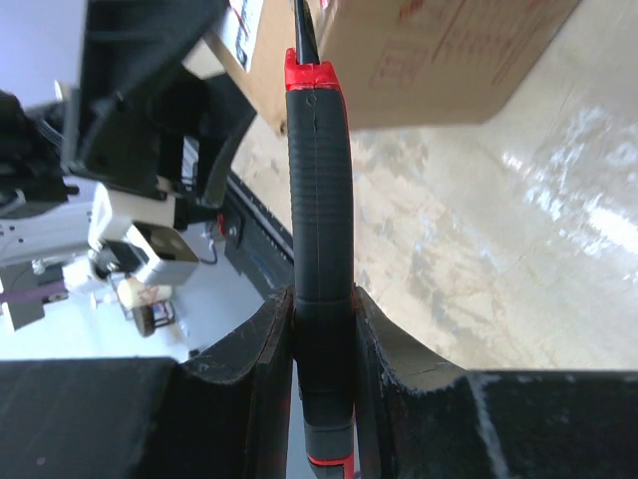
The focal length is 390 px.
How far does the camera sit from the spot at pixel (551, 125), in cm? roughly 26.6 cm
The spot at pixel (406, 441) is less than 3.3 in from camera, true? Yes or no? yes
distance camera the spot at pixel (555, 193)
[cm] roughly 27.4 cm
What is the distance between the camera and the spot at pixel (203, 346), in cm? roughly 97.9 cm
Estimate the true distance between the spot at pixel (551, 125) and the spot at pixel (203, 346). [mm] roughly 913 mm
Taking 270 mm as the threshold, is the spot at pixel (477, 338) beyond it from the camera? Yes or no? yes
